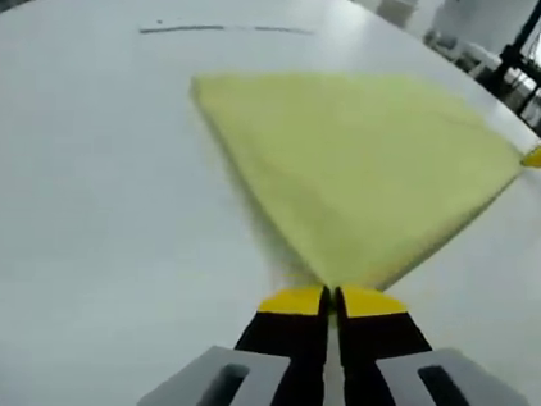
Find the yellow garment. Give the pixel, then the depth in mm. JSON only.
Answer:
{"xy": [351, 164], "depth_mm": 194}

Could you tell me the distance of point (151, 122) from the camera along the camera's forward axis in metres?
0.190

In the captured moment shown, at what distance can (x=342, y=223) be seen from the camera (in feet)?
0.527

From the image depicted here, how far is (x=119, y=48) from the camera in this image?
10.20 inches

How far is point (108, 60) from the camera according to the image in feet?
0.781

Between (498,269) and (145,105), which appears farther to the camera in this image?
(145,105)

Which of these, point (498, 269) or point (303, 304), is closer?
point (303, 304)

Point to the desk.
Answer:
(63, 190)

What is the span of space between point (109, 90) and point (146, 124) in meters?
0.074

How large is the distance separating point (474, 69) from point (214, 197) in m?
2.221

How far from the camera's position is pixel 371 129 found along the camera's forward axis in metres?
0.226

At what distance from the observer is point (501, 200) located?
0.208 metres

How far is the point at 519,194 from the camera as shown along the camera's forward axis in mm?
223

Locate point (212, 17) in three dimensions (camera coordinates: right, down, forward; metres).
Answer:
(-0.112, -0.291, 0.361)

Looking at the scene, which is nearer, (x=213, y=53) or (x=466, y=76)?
(x=213, y=53)

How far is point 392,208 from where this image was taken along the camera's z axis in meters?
0.175

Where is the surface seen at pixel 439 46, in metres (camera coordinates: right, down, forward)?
(1.886, -1.813, 2.319)

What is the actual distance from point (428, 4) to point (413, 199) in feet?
14.168

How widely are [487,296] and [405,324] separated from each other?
128mm
